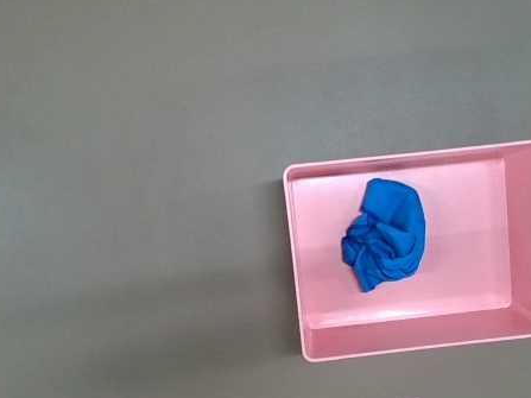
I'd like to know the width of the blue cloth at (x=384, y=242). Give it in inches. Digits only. 3.8
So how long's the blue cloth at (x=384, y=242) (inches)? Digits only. 6.0
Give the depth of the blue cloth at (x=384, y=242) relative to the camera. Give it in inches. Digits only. 23.5
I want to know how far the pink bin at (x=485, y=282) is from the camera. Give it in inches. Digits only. 25.6
